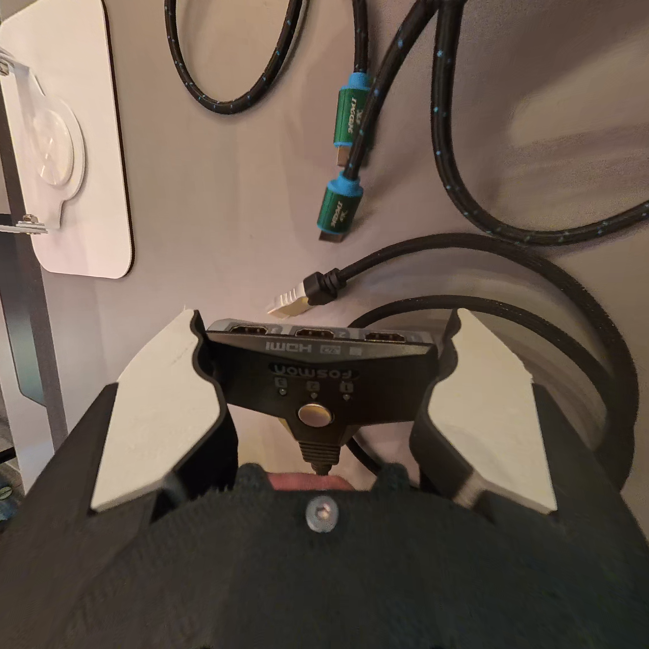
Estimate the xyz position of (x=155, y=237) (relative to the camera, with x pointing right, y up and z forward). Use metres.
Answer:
(-0.145, 0.075, 0.235)

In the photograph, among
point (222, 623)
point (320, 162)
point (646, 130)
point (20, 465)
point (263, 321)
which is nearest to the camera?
point (222, 623)

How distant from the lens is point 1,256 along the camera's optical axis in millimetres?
349

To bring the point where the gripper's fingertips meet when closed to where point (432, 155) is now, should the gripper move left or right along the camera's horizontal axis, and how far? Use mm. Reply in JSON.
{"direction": "right", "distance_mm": 56}

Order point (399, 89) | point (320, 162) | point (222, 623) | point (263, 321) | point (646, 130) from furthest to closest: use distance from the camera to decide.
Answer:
point (263, 321) → point (320, 162) → point (399, 89) → point (646, 130) → point (222, 623)

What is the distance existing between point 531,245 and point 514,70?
8.0cm

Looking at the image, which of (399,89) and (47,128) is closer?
(399,89)

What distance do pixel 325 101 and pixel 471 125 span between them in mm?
82

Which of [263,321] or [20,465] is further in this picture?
[20,465]

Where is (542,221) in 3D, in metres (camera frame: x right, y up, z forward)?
(0.104, 0.049, 0.130)

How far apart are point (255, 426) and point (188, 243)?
6.35 inches

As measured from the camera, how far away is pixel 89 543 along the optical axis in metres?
0.049

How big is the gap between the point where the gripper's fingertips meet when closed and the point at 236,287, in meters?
0.099

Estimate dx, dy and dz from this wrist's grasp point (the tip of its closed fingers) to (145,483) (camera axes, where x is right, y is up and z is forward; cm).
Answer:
(-3.8, -4.4, -8.6)

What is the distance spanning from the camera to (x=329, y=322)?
18.5cm

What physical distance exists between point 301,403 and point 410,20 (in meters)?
0.147

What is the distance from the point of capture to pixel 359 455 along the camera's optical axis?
0.613ft

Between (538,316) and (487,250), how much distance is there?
3.9 centimetres

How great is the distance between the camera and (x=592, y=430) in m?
0.138

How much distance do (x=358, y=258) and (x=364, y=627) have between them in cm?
15.6

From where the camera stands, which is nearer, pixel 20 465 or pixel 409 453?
pixel 409 453

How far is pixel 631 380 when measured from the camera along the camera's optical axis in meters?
0.123

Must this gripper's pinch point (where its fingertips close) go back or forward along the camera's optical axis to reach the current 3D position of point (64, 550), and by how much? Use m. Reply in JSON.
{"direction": "back", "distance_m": 0.095}

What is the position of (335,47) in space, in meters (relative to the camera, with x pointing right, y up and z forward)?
(0.006, 0.154, 0.151)

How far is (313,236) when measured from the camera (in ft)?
0.585

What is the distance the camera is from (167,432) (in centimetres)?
6.7

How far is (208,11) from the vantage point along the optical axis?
0.177m
